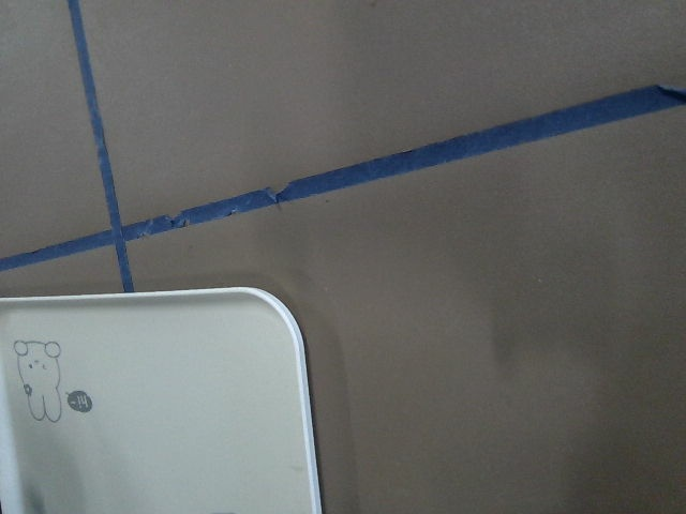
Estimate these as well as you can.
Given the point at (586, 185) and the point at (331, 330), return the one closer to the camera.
The point at (586, 185).
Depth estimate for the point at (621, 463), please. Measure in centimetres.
20.2 cm.
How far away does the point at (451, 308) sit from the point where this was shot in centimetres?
22.8 cm.
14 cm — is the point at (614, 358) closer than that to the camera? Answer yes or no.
No.
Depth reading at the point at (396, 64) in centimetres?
22.8 cm.
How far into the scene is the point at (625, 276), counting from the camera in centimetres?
19.5 cm.
